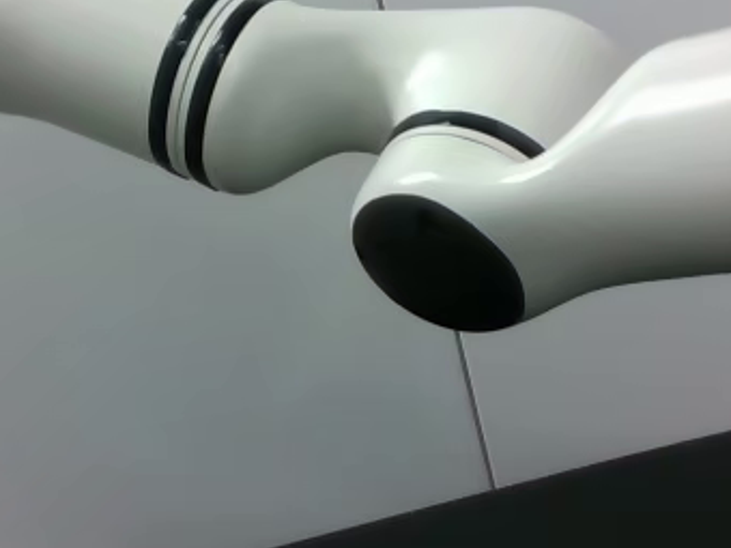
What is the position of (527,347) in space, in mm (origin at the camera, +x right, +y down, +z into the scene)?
(95, 43, 775)

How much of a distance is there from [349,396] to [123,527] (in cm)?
15.3

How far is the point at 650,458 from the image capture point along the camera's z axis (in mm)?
782

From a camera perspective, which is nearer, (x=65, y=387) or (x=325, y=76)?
(x=325, y=76)

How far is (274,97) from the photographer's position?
0.379m

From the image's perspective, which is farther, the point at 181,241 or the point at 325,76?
the point at 181,241

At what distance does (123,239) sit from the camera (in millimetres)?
739

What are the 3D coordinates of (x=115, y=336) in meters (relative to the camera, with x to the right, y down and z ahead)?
(-0.145, 0.036, 0.744)

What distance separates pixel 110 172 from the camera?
2.406 feet

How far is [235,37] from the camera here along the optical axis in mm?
378

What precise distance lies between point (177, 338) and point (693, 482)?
30.0 cm

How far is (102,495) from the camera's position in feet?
2.470

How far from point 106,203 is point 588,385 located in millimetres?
303

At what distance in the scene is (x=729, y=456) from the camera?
2.496ft

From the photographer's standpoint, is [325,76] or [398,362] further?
[398,362]

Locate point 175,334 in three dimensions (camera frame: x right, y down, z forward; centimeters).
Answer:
(-11.0, 3.5, 74.8)

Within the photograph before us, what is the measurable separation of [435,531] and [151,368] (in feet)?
0.612

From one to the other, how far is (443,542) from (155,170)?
263 mm

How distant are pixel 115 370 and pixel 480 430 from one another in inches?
8.63

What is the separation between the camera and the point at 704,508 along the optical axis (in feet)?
2.297

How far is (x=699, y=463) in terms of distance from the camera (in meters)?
0.762
